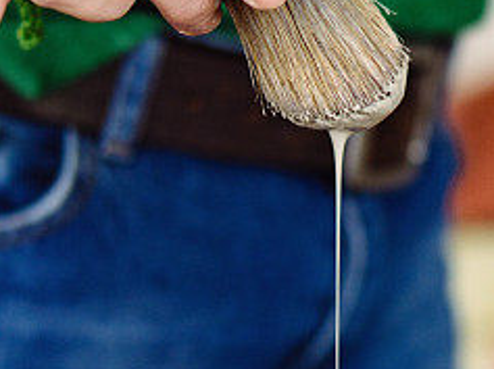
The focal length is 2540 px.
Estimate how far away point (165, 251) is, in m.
0.879
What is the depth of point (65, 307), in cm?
86.2
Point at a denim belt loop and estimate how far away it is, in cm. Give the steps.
Pixel: (132, 99)
Edge pixels: (111, 159), (153, 34)
Span in the image = √((153 − 111)² + (159 − 34)²) = 132 px
Actual span ≈ 4.4 cm
Distance = focal length × actual span ÷ span in the image = 2540 × 4.4 ÷ 132 = 84.7 cm
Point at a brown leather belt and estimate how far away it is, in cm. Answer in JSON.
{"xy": [174, 101], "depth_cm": 85.3}
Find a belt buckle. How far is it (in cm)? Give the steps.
Pixel: (399, 130)
Edge pixels: (365, 190), (442, 51)
Span in the image = √((442 − 365)² + (190 − 51)²) = 159 px
Actual span ≈ 5.7 cm
Distance = focal length × actual span ÷ span in the image = 2540 × 5.7 ÷ 159 = 91.1 cm
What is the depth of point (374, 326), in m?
0.925
